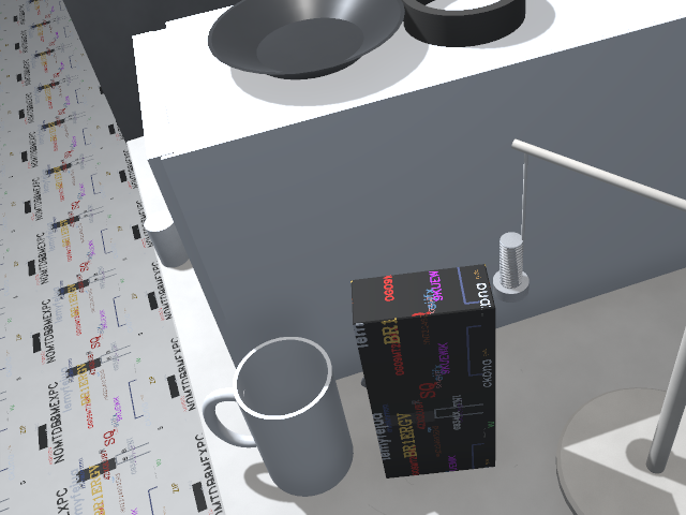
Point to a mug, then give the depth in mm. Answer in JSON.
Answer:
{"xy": [299, 438], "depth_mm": 521}

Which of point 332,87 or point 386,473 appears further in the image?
point 386,473

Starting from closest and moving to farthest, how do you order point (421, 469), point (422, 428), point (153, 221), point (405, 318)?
1. point (405, 318)
2. point (422, 428)
3. point (421, 469)
4. point (153, 221)

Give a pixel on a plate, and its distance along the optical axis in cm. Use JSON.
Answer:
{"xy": [301, 34], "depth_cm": 54.5}

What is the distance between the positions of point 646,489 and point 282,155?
36.4 cm

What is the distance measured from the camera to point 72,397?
1504mm

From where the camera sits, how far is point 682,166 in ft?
1.943

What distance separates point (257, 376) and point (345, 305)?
0.093 metres

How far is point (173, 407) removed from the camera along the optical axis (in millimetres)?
1447

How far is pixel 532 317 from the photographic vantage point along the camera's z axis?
675 millimetres

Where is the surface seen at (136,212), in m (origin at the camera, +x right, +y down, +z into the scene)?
(-0.546, -0.118, 1.917)

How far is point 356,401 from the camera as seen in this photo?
0.638 metres

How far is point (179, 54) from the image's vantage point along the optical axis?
55.9cm

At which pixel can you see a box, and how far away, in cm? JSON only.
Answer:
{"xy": [429, 367], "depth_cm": 47.7}

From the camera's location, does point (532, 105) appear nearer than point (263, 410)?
Yes

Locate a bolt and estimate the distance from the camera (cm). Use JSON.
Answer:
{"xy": [510, 270], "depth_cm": 47.4}

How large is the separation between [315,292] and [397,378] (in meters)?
0.121

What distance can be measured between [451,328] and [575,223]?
21.5cm

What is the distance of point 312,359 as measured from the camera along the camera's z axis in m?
0.562

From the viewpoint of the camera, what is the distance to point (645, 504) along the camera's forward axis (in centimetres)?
51.7

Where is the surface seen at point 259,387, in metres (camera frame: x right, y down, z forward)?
(-0.066, 0.104, 0.572)
